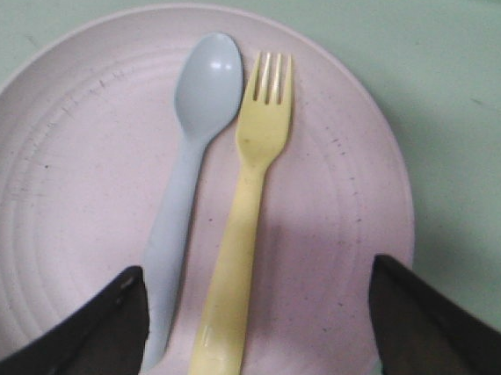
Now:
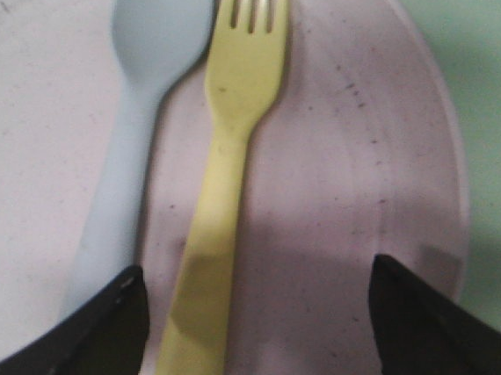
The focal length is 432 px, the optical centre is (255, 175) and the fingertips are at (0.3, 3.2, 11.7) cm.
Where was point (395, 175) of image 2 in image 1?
[366, 201]
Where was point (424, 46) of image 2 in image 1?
[382, 116]
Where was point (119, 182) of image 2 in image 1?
[176, 201]
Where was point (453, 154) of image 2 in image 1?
[403, 186]
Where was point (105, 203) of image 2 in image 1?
[166, 215]
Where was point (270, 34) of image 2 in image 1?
[280, 105]
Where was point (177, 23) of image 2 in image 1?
[218, 97]
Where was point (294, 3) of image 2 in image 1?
[296, 85]
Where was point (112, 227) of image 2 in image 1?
[171, 231]
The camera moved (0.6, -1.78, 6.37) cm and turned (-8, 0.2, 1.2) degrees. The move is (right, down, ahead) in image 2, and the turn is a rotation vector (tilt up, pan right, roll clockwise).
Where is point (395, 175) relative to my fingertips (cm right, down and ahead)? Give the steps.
Same point in image 1: (366, 201)
Lens distortion: small
With the camera's turn undone = (366, 201) rotated by (8, -0.2, -1.2) degrees = (364, 138)
Parallax in y = 138 - 175 = -37 px
Pixels from centre = 138 - 175 = -37 px
Depth = (focal length · move down - pixels from centre · move ahead) / parallax = (432 · (-1.78) - (-37) · 6.37) / (-37) = (-768.96 - (-235.69)) / (-37) = -533.27 / (-37) = 14.4 cm
Right of the camera = (x - centre x) · depth / focal length = (395 - 255) · 14.4 / 432 = 4.7 cm
Down from the camera = (y - centre y) · depth / focal length = (175 - 175) · 14.4 / 432 = 0.0 cm
Offset = (right, down, depth) - fingertips = (4.7, 0.0, 14.4) - (0.3, 3.2, 11.7) = (4.4, -3.2, 2.7) cm
Would closing now pinch that exact spot? no
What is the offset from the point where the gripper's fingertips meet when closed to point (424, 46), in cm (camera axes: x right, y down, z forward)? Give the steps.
Same point in image 1: (382, 116)
Lens distortion: small
With the camera's turn undone = (382, 116) rotated by (8, -0.2, -1.2) degrees = (382, 50)
Parallax in x = 382 - 424 = -42 px
Pixels from centre = 382 - 255 = 127 px
Depth = (focal length · move right - pixels from centre · move ahead) / parallax = (432 · 0.6 - 127 · 6.37) / (-42) = (259.2 - 808.99) / (-42) = -549.79 / (-42) = 13.1 cm
Right of the camera = (x - centre x) · depth / focal length = (424 - 255) · 13.1 / 432 = 5.1 cm
Down from the camera = (y - centre y) · depth / focal length = (46 - 175) · 13.1 / 432 = -3.9 cm
Offset = (right, down, depth) - fingertips = (5.1, -3.9, 13.1) - (0.3, 3.2, 11.7) = (4.8, -7.1, 1.4) cm
Would closing now pinch that exact spot? no
